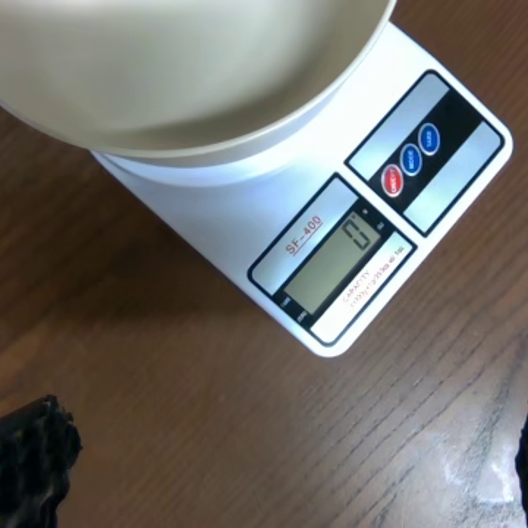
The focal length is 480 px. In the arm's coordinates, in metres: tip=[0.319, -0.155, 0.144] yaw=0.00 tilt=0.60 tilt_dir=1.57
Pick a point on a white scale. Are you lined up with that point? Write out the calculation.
White scale: pixel (335, 210)
Where the gripper would land if it went straight down: (299, 371)
Offset right in the picture ≈ 0.017 m
Offset up in the picture ≈ 0.079 m
Picture right, in the arm's axes = (cos(yaw), sin(yaw)) = (cos(0.00), sin(0.00)) = (1.000, 0.000)
Picture up, in the arm's axes = (-sin(yaw), cos(yaw)) = (0.000, 1.000)
Move = offset right × picture right + offset up × picture up = 0.017 × (1.000, 0.000) + 0.079 × (0.000, 1.000) = (0.017, 0.079) m
Goal = tip + move = (0.319, -0.155) + (0.017, 0.079) = (0.336, -0.076) m
Length of the move = √(0.017² + 0.079²) = 0.081 m
Lined up (within 0.02 m)? 0.081 ≥ 0.02, so no
